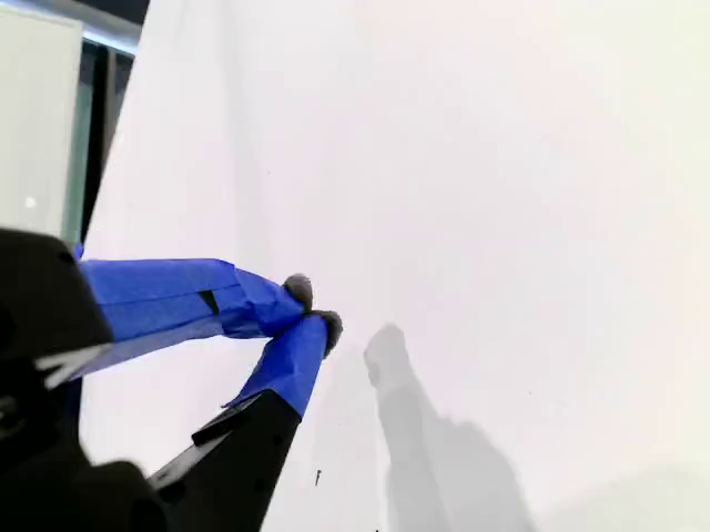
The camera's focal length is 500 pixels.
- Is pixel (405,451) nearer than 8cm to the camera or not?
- Nope.
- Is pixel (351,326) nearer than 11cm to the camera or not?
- Nope.
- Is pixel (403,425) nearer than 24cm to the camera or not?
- Yep.
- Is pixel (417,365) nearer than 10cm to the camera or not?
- Nope.
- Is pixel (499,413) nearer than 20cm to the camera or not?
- Yep.
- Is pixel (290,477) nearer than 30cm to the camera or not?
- Yep.
